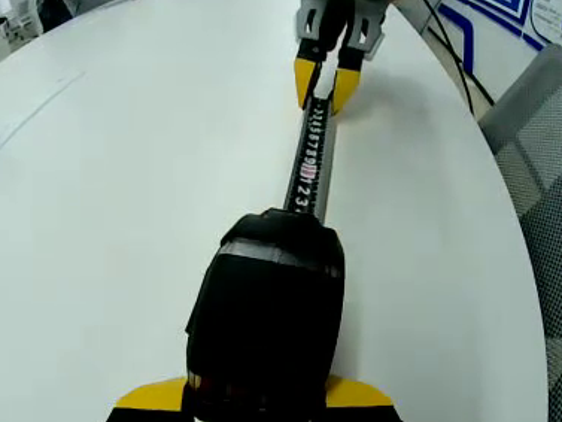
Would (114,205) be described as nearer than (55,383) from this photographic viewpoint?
No

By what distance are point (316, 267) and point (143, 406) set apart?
0.07 metres

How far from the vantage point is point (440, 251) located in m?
0.20

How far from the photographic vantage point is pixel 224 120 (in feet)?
0.95

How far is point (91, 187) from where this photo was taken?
226 mm

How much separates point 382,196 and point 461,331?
0.11 m

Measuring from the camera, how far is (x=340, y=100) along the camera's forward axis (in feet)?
0.91

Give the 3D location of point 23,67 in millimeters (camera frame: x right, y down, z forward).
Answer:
(-591, -355, 498)

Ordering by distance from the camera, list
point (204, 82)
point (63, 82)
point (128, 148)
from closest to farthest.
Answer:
1. point (128, 148)
2. point (204, 82)
3. point (63, 82)

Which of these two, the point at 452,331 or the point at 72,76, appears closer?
the point at 452,331

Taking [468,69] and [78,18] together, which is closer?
[78,18]

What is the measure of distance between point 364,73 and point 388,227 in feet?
0.86

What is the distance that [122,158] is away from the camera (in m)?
0.25

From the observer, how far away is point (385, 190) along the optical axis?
0.767 feet

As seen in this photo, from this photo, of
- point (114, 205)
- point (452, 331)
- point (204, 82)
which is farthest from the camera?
point (204, 82)

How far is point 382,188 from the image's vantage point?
23.5cm

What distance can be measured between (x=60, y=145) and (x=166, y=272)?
0.21 meters

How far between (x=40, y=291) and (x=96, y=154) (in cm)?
14.3

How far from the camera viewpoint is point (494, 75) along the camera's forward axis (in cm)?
201.6

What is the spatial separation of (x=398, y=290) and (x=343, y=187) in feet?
0.29

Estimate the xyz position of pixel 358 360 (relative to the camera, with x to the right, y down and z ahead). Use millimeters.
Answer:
(42, 77, 149)

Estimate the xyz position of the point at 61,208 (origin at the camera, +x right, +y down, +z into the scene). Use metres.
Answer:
(-0.175, -0.006, 0.210)

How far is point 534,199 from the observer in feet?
0.83
